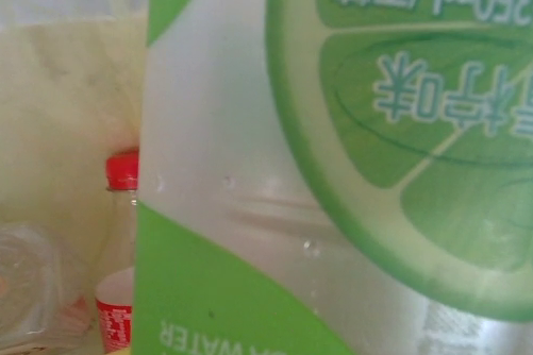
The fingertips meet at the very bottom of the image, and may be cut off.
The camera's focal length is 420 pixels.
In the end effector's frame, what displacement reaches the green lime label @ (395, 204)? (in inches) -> 0.4 in right, 1.9 in up and 0.9 in back
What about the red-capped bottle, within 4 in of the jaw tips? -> nope
